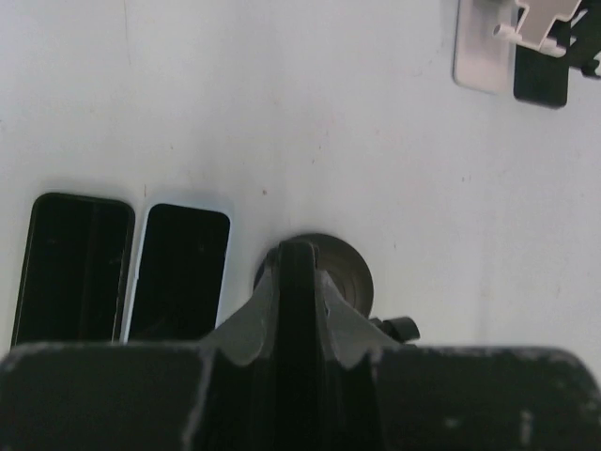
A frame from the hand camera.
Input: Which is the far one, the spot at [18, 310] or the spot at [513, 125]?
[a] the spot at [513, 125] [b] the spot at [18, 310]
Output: [a] the spot at [513, 125]
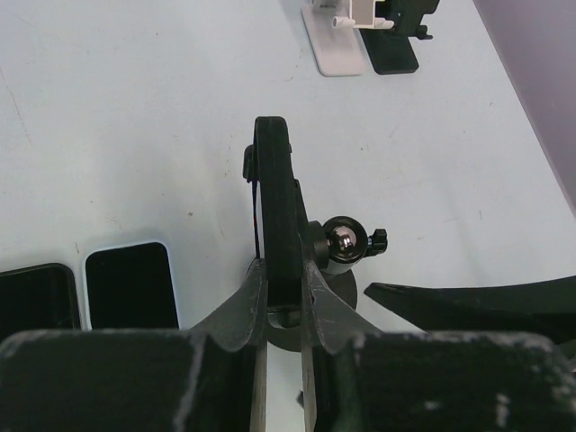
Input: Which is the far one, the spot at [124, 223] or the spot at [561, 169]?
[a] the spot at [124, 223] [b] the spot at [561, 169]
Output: [b] the spot at [561, 169]
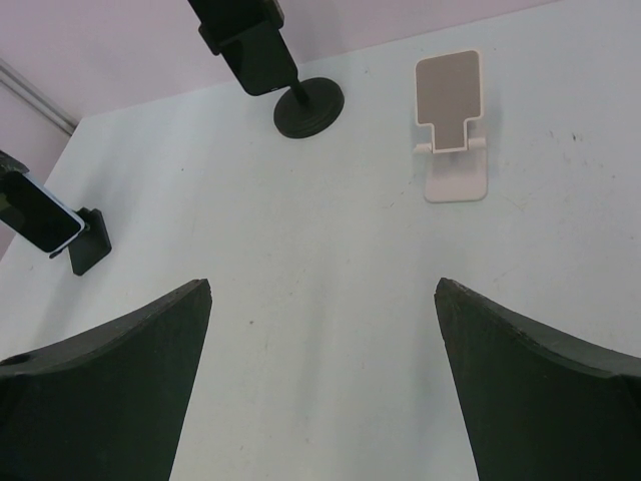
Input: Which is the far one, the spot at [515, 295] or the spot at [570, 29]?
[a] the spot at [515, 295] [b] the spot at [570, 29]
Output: [b] the spot at [570, 29]
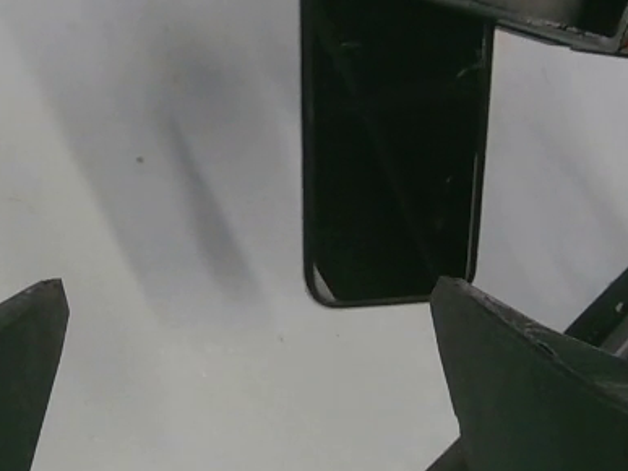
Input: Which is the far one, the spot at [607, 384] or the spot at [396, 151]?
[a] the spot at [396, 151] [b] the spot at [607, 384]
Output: [a] the spot at [396, 151]
